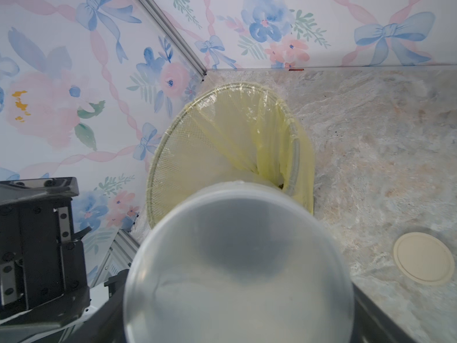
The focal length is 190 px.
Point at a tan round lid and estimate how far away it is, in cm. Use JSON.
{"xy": [422, 256], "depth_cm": 34.6}
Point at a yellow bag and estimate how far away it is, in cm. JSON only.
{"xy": [235, 136], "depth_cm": 37.7}
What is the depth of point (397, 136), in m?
0.43
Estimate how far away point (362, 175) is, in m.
0.44
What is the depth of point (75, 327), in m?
0.20
